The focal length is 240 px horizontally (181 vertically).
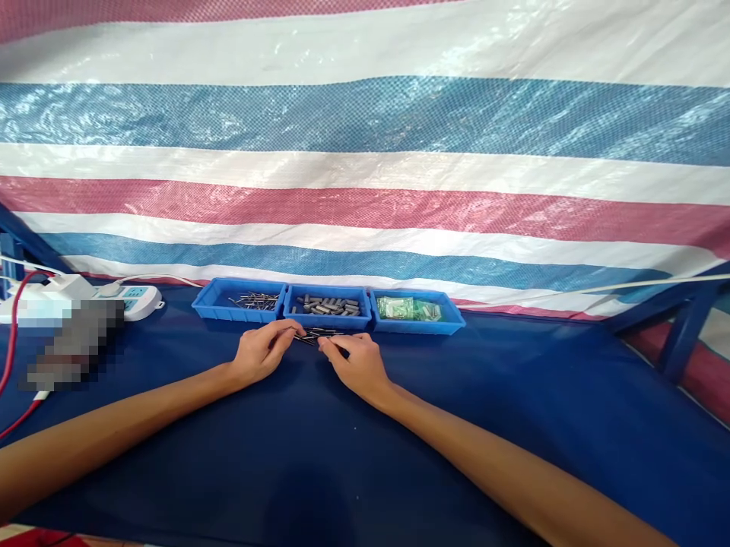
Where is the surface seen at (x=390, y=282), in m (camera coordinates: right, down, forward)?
(0.043, 0.022, 0.468)

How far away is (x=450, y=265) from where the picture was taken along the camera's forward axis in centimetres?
45.0

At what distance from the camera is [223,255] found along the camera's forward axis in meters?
0.390

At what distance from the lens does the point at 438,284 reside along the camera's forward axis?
0.484 m

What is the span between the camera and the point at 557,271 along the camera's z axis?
0.475 meters

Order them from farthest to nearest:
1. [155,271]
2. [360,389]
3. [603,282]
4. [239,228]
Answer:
[603,282] > [155,271] > [239,228] > [360,389]

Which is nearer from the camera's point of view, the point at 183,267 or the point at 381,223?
the point at 381,223

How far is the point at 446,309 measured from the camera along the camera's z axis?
0.479m

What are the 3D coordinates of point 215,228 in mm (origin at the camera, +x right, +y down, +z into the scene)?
(-229, -93, 325)

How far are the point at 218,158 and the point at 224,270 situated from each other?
25.9cm

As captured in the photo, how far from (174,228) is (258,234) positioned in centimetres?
13.5

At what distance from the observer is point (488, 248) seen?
16.64 inches

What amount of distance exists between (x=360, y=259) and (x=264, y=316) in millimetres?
210

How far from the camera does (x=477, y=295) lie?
508 millimetres

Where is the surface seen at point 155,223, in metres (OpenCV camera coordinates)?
(-0.339, -0.108, 0.324)

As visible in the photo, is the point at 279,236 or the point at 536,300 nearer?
the point at 279,236

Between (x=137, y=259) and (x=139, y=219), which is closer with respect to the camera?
(x=139, y=219)

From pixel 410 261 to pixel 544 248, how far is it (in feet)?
0.629

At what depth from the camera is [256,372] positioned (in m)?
0.275

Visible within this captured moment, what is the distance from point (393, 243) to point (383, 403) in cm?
28.9

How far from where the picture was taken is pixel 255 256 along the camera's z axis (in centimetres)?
39.8

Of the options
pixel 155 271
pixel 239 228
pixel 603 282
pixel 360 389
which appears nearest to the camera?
pixel 360 389

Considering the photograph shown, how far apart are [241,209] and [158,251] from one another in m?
0.216
